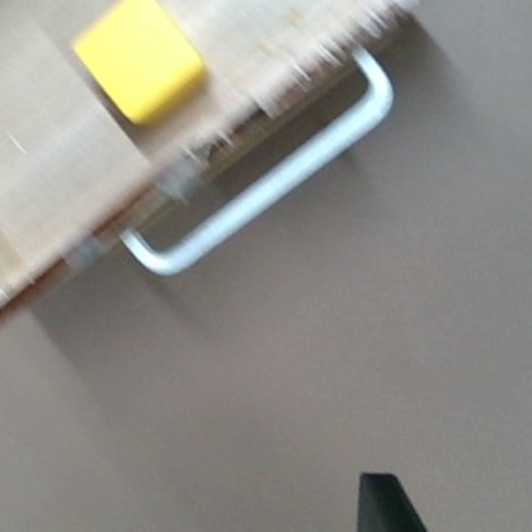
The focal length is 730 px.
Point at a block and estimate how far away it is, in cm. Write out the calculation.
Pixel: (138, 53)
Opposite edges: (104, 15), (179, 105)
Size in the image = √((179 − 104)² + (105 − 15)²) = 117 px
Real size ≈ 6.1 cm
Depth = focal length × real size / size in the image = 730 × 6.1 / 117 = 38.1 cm
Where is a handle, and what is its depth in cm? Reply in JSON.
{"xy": [351, 127], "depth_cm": 38.8}
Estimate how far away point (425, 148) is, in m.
0.514
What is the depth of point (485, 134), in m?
0.507
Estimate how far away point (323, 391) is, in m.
0.537
